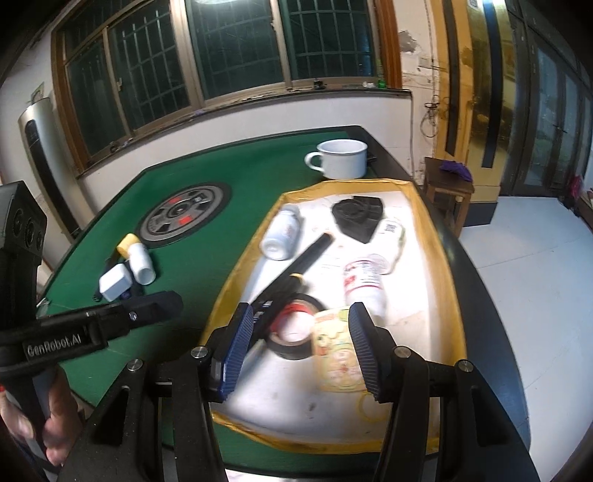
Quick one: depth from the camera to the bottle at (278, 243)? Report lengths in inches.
Depth: 9.8 in.
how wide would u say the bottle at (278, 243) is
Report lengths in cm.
My estimate is 3.8 cm.
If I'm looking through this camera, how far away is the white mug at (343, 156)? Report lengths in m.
The camera is 0.344 m from the white mug at (343, 156).
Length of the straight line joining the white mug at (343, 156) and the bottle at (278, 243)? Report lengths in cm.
Around 19.7 cm, point to point.
